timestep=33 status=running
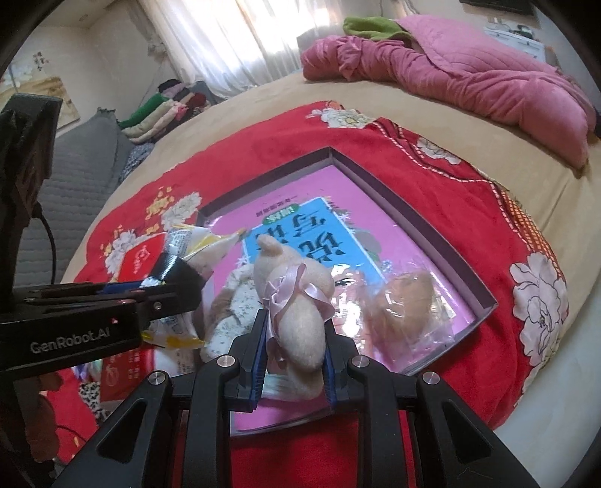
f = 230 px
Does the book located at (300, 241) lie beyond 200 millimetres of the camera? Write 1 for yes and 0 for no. 1
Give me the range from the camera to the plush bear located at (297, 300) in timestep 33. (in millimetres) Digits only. 98
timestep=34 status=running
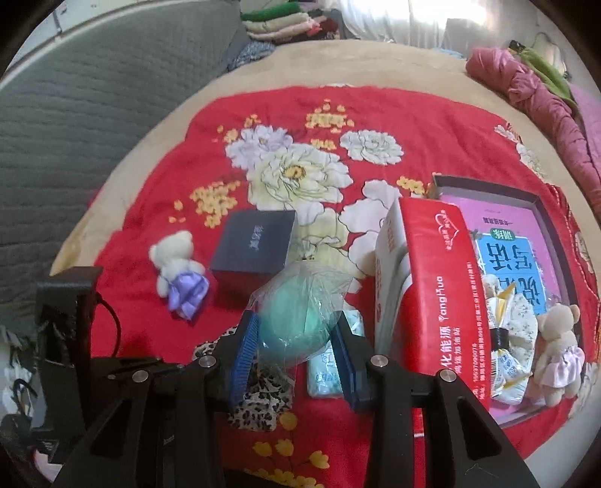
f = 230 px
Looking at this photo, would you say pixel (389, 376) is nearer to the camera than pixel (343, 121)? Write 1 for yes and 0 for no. 1
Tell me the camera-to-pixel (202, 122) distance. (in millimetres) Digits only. 464
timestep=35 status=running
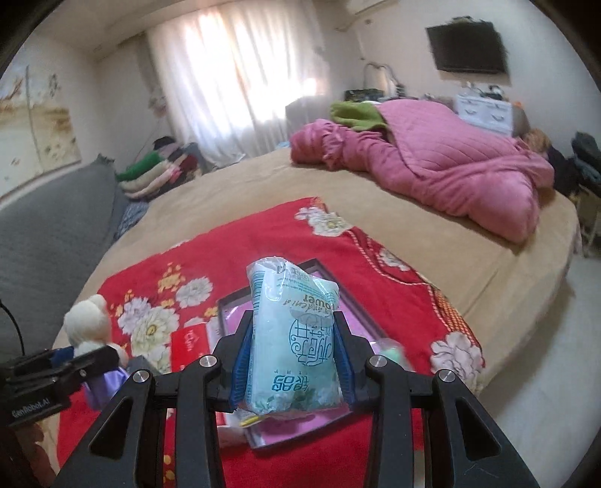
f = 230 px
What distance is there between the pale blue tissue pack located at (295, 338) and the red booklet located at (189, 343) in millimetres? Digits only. 270
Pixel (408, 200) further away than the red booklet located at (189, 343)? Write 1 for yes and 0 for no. 1
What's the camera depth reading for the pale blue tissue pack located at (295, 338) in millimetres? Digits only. 95
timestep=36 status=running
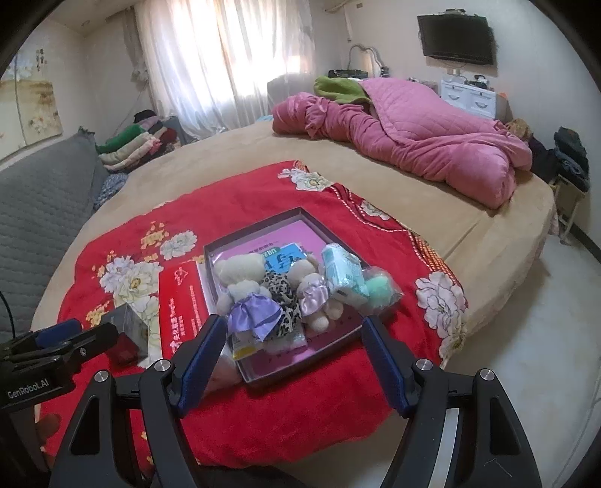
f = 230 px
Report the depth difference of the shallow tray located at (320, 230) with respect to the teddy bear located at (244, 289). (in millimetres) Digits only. 191
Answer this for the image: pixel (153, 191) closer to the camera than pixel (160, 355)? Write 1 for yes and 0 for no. 0
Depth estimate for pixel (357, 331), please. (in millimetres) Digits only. 265
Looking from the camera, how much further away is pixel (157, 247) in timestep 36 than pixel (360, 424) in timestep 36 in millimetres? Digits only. 298
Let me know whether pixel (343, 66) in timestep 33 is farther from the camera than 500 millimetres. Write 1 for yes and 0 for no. 1
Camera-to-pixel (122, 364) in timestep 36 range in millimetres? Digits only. 291
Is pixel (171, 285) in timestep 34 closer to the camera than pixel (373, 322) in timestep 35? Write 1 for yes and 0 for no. 1
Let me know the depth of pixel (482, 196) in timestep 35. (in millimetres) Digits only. 399
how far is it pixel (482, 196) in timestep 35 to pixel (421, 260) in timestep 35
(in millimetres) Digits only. 234
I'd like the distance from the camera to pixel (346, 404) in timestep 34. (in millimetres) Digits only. 168
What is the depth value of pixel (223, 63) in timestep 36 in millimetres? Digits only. 1895
